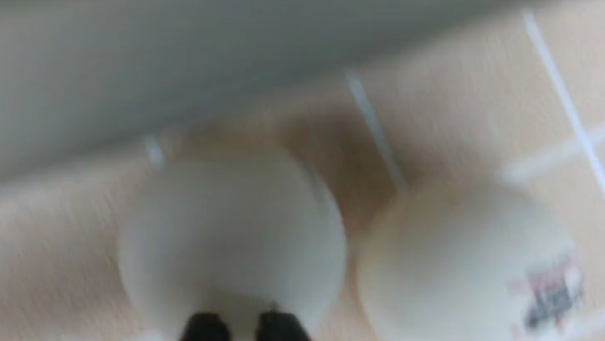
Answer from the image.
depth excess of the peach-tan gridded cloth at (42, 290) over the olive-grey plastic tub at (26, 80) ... 3.2 inches
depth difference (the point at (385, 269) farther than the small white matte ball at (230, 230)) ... 0.8 inches
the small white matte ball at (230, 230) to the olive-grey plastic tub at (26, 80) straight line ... 2.4 inches
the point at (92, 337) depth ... 5.6 inches
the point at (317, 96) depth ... 6.5 inches
